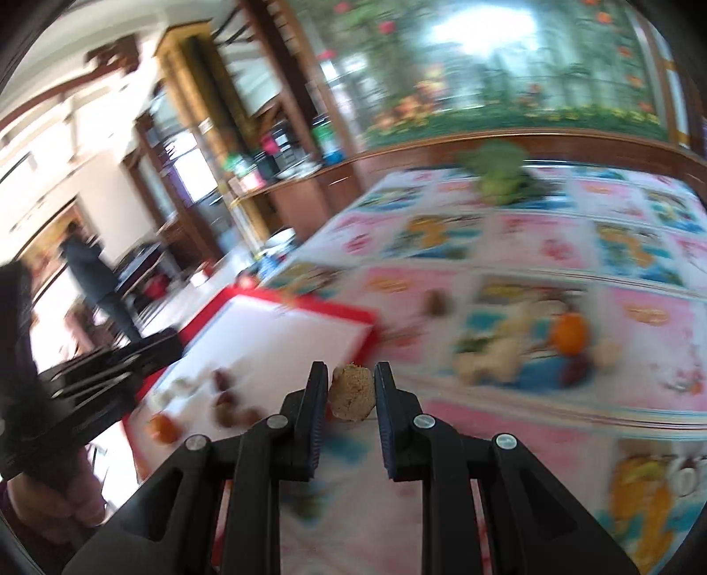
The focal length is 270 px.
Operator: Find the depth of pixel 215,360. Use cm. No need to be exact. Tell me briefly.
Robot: Estimated at 30 cm.
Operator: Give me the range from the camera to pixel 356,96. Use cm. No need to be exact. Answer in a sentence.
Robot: It's about 115 cm away.
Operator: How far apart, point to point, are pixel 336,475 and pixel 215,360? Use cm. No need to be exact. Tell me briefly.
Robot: Roughly 21 cm.
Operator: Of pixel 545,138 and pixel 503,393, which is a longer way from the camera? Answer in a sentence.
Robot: Pixel 545,138 is more distant.
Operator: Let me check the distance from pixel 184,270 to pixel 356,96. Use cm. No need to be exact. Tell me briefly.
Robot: About 365 cm.
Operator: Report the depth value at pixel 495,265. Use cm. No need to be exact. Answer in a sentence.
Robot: The depth is 26 cm.
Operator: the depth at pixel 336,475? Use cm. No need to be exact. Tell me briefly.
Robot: Approximately 16 cm.
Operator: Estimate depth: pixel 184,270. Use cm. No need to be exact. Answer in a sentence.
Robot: The depth is 364 cm.
